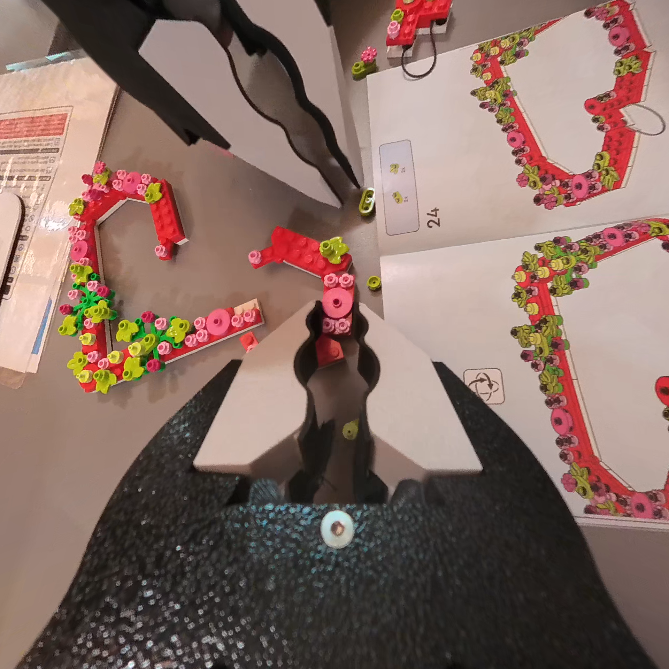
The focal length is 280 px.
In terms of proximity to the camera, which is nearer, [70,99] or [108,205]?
[108,205]

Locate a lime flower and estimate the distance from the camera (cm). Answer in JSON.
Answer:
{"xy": [333, 250], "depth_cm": 14.8}

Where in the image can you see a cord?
(435, 51)

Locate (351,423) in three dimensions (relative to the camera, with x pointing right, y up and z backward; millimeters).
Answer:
(8, -45, -142)

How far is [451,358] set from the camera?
0.137 metres

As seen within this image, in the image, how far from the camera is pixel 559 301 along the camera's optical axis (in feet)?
0.421

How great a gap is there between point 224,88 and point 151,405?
17.4 centimetres

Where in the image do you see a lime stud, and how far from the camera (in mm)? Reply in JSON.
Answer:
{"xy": [374, 282], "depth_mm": 154}

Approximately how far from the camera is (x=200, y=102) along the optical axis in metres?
0.117

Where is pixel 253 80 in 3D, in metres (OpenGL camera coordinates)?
(-0.060, 0.186, -0.206)

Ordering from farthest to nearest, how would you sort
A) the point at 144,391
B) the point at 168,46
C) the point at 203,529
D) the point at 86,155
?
the point at 86,155 → the point at 144,391 → the point at 168,46 → the point at 203,529

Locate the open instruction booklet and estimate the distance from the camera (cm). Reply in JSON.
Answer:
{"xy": [452, 145], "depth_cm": 15.2}

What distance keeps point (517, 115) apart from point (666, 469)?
176 millimetres

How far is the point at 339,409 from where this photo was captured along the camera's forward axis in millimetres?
148

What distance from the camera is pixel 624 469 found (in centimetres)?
11.3

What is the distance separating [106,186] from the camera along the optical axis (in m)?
0.205

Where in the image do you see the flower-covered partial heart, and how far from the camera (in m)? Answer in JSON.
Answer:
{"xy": [166, 213], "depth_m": 0.189}

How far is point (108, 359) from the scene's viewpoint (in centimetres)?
18.0

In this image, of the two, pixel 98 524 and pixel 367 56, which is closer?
pixel 98 524

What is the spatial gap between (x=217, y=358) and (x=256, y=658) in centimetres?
15.2

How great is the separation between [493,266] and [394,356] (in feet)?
0.271

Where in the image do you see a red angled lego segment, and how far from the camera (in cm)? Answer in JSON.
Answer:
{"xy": [307, 253], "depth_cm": 15.7}

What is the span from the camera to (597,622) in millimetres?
43
